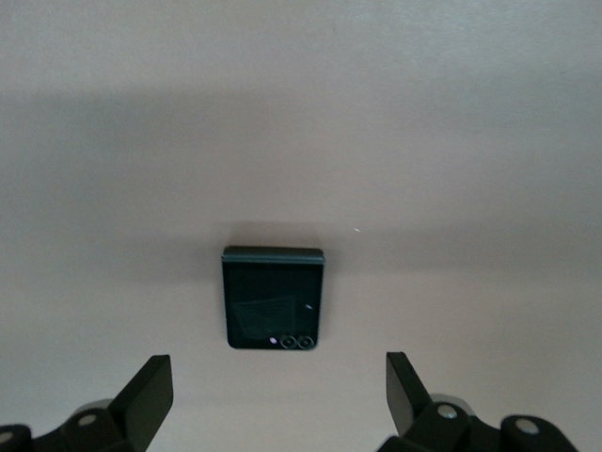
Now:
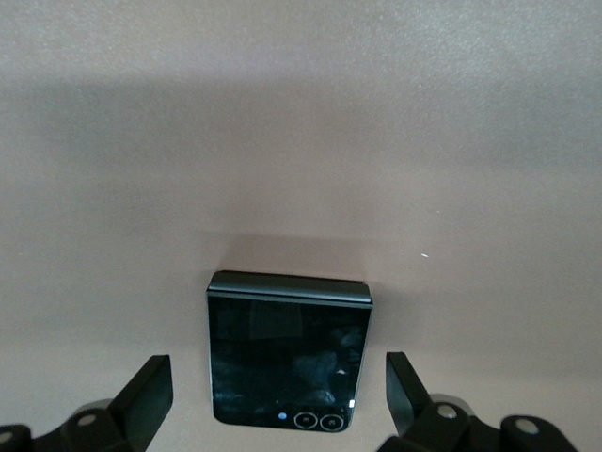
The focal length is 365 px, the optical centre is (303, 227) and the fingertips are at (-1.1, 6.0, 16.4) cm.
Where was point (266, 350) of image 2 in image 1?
[260, 295]
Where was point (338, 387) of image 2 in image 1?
[307, 317]
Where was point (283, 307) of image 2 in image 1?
[270, 266]
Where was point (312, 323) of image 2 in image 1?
[289, 275]
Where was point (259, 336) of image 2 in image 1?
[256, 286]
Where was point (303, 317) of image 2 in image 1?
[283, 272]
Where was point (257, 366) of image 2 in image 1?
[255, 306]
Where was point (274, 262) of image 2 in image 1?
[262, 238]
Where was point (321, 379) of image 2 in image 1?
[296, 312]
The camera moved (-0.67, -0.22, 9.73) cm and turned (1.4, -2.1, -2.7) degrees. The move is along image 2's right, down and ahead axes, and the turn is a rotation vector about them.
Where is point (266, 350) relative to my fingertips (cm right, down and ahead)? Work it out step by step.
In image 1: (260, 295)
Lens distortion: small
With the camera's turn undone = (260, 295) rotated by (-1.4, 2.1, 2.7) degrees = (270, 302)
Parallax in y = 302 - 350 = -48 px
Pixels from centre = 302 - 227 = 75 px
Depth = (focal length * move down - pixels from centre * move ahead) / parallax = (365 * (-0.22) - 75 * 9.73) / (-48) = (-80.3 - 729.75) / (-48) = -810.05 / (-48) = 16.9 cm
Right of the camera = (x - centre x) * depth / focal length = (266 - 303) * 16.9 / 365 = -1.7 cm
Down from the camera = (y - centre y) * depth / focal length = (350 - 227) * 16.9 / 365 = 5.7 cm
From the fingertips = (right, down, depth) - fingertips = (-1.7, 5.7, 16.9) - (-1.1, 6.0, 16.4) = (-0.6, -0.3, 0.5) cm
Between the fingers? maybe
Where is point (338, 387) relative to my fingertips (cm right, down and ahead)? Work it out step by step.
In image 1: (307, 317)
Lens distortion: small
With the camera's turn undone = (307, 317) rotated by (-1.4, 2.1, 2.7) degrees = (316, 327)
Parallax in y = 327 - 387 = -60 px
Pixels from centre = 327 - 227 = 100 px
Depth = (focal length * move down - pixels from centre * move ahead) / parallax = (365 * (-0.22) - 100 * 9.73) / (-60) = (-80.3 - 973) / (-60) = -1053.3 / (-60) = 17.6 cm
Right of the camera = (x - centre x) * depth / focal length = (338 - 303) * 17.6 / 365 = 1.7 cm
Down from the camera = (y - centre y) * depth / focal length = (387 - 227) * 17.6 / 365 = 7.7 cm
From the fingertips = (right, down, depth) - fingertips = (1.7, 7.7, 17.6) - (-1.1, 6.0, 16.4) = (2.8, 1.7, 1.2) cm
Between the fingers? no
